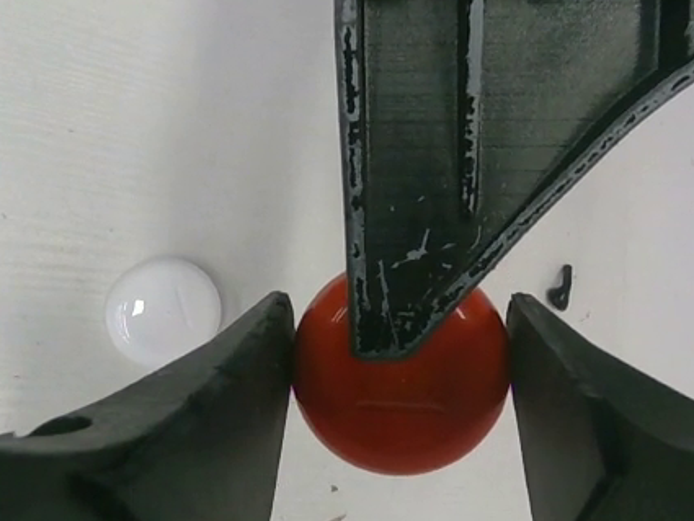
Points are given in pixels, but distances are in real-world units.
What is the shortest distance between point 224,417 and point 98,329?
0.22 m

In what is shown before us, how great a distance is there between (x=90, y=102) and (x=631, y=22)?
0.854 feet

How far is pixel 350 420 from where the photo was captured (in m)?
0.14

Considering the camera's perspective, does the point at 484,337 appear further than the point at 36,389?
No

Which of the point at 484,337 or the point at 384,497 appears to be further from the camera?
the point at 384,497

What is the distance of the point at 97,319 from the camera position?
0.976 ft

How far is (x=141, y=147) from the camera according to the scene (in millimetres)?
310

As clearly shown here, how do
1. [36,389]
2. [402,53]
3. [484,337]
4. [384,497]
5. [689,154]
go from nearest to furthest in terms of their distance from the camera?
[402,53] < [484,337] < [36,389] < [384,497] < [689,154]

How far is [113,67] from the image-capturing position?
0.31m

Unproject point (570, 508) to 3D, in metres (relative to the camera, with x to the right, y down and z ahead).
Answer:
(0.034, 0.037, 0.094)

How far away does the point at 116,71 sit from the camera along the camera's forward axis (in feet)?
1.01

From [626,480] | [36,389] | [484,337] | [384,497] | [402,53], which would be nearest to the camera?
[626,480]

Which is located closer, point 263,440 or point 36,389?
point 263,440

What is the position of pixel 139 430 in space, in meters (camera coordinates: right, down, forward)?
(-0.023, 0.019, 0.075)

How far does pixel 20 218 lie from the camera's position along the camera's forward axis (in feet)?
0.94

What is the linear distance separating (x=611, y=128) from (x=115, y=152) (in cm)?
25.0

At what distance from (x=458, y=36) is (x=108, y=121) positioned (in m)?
0.24

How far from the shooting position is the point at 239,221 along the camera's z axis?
32.7cm

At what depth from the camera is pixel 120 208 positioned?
11.97 inches

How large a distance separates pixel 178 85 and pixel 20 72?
6.8cm

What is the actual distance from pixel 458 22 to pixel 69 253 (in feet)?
0.78

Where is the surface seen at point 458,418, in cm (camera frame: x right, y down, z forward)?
(2.4, 3.4, 13.7)

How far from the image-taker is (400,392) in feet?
0.45
